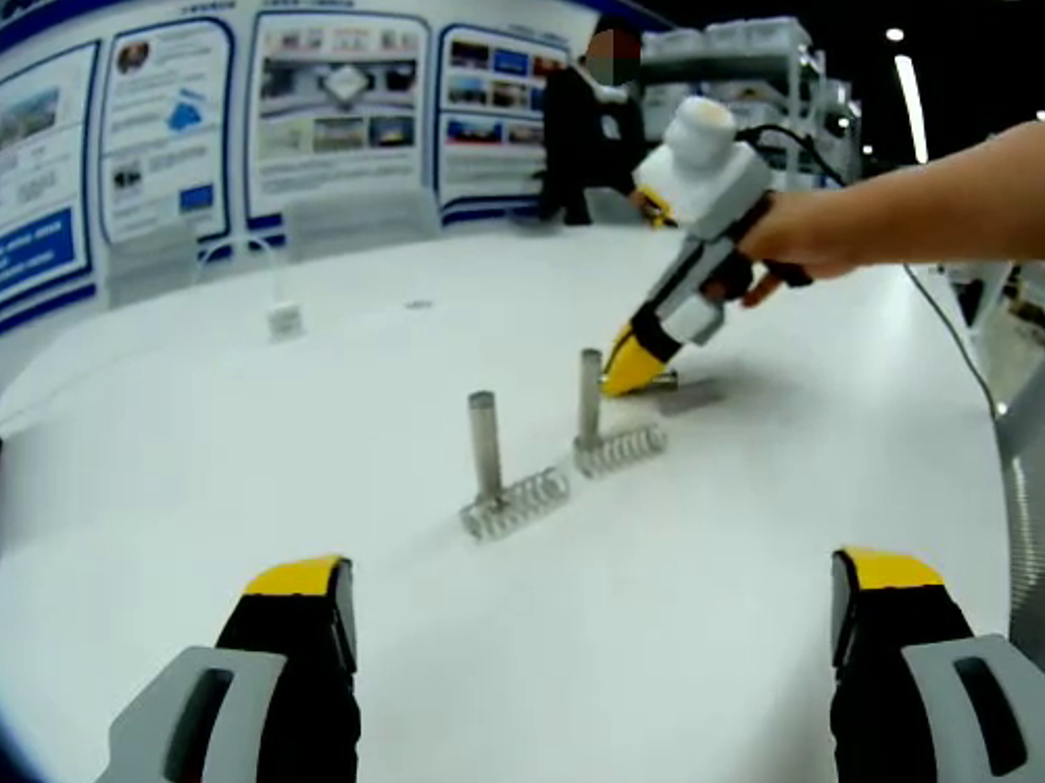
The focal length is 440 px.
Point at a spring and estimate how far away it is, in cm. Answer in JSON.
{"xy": [626, 447], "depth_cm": 24.4}
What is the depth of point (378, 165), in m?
1.895
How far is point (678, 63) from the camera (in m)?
2.330
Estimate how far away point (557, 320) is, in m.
0.470
